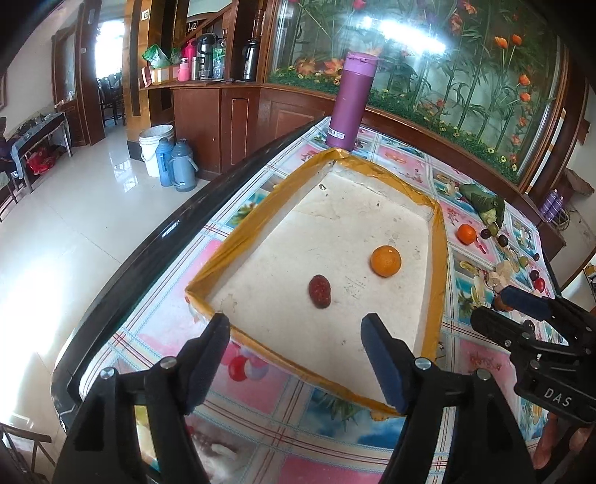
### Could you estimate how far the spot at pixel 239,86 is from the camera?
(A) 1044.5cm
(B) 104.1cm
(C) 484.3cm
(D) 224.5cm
(B) 104.1cm

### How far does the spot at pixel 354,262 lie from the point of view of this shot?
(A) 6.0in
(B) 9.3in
(B) 9.3in

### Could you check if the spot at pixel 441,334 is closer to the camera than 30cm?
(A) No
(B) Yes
(B) Yes

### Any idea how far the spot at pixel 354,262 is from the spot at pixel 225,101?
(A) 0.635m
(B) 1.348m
(B) 1.348m

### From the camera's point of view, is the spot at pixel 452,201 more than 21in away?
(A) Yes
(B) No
(B) No

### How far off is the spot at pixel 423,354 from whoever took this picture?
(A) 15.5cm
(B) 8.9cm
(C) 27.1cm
(A) 15.5cm

